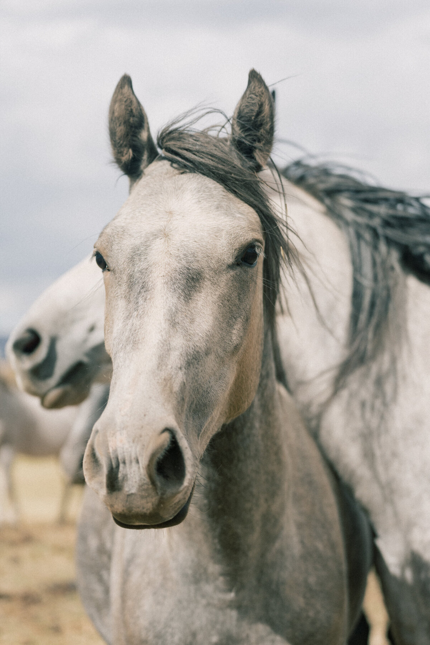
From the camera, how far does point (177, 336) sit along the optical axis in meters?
1.36

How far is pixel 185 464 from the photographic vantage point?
125 centimetres

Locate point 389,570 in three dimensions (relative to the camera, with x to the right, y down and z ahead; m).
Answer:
(0.70, 1.00, 2.25)

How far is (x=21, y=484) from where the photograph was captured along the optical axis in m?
15.9

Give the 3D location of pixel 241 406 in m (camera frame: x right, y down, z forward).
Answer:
(0.08, 0.25, 1.67)

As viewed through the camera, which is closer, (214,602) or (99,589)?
(214,602)

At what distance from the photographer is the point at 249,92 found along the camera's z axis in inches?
71.9

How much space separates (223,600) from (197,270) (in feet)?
3.51

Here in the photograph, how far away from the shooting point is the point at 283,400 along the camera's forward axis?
230cm

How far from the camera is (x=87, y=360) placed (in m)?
2.66

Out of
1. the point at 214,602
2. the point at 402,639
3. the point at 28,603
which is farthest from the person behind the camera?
the point at 28,603

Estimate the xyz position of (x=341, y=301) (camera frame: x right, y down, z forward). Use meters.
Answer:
(0.56, -0.09, 2.47)

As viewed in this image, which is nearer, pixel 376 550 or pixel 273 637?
pixel 273 637

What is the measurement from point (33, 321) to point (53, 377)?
278mm

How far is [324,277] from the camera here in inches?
97.3

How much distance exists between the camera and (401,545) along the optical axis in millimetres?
2227

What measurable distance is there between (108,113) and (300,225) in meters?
1.00

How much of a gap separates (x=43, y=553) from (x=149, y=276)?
7235 mm

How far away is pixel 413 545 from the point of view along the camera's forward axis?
2195mm

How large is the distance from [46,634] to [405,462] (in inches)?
165

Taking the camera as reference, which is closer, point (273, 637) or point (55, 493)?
point (273, 637)

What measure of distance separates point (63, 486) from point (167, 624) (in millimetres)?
8650

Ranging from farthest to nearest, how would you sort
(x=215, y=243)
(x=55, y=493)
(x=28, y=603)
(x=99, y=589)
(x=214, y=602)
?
(x=55, y=493), (x=28, y=603), (x=99, y=589), (x=214, y=602), (x=215, y=243)
